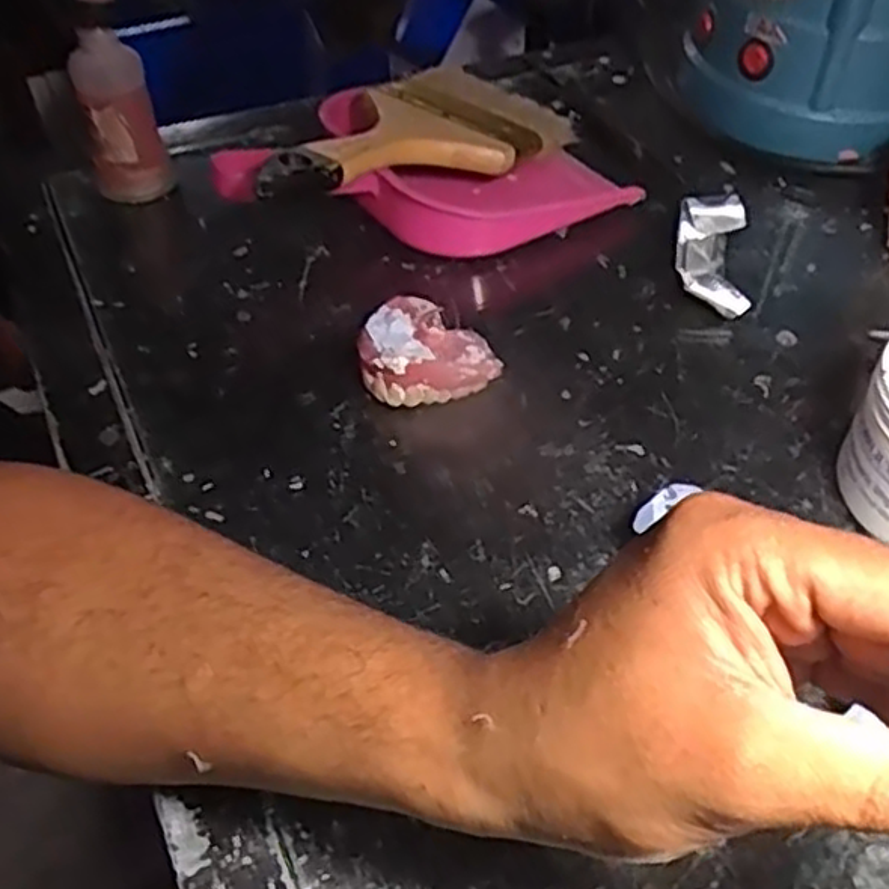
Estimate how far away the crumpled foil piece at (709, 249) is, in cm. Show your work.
Endpoints: (719, 195), (726, 320)
True span ≈ 6.3 cm
Span in pixels = √((726 − 719)² + (320 − 195)²) = 125 px
Focal length ≈ 930 px
Distance from the camera = focal length × true span ÷ span in pixels = 930 × 6.3 ÷ 125 = 46.9 cm
